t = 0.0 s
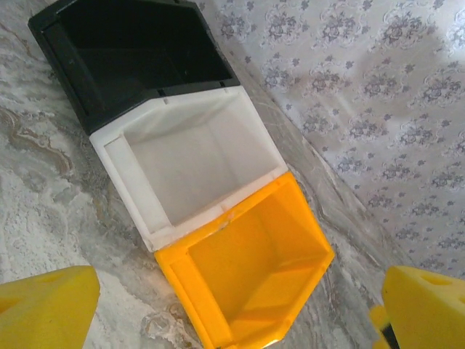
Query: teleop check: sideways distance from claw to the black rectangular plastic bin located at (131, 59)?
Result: It's 136 millimetres left.
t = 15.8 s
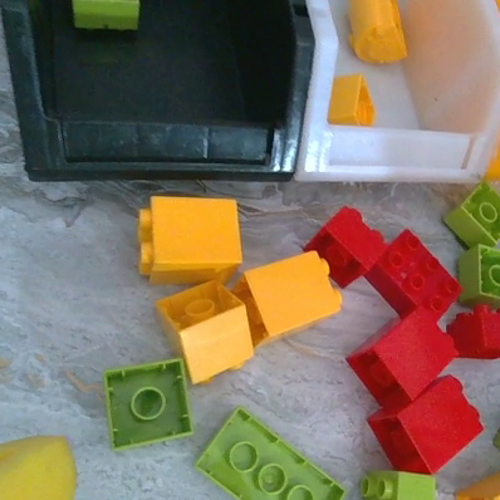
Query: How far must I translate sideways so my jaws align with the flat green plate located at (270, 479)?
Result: From here, 21 millimetres left.
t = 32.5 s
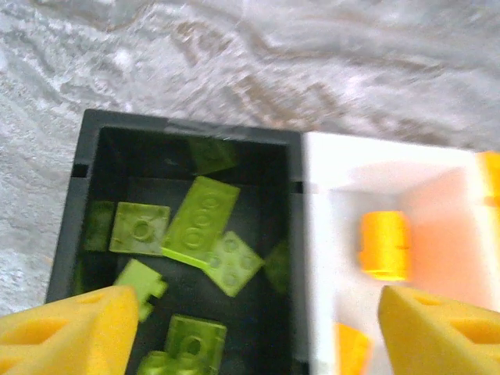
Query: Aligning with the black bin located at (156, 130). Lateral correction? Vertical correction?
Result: Just 54 millimetres left and 30 millimetres up.
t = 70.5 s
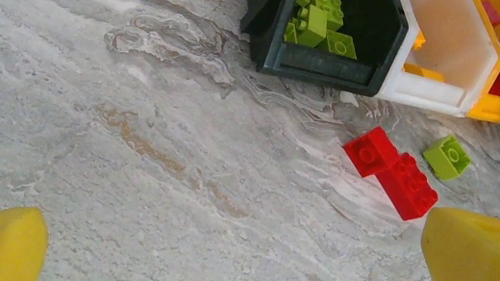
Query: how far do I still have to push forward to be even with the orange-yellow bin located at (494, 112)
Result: Approx. 279 millimetres.
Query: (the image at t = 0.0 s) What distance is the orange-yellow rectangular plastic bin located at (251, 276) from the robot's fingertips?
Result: 274 millimetres away.
